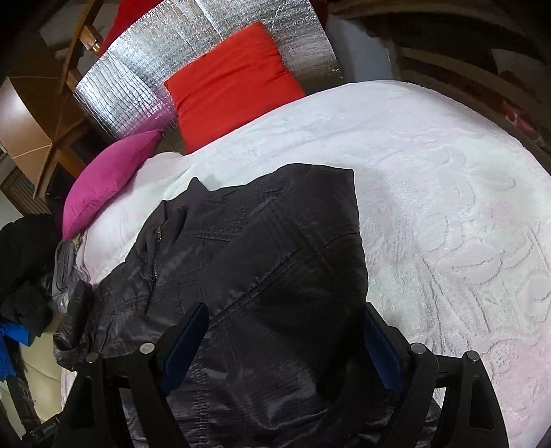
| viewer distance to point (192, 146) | 0.57 metres |
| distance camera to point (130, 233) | 0.44 metres |
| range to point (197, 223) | 0.26 metres |
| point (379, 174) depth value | 0.20 metres |
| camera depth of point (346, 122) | 0.29 metres |
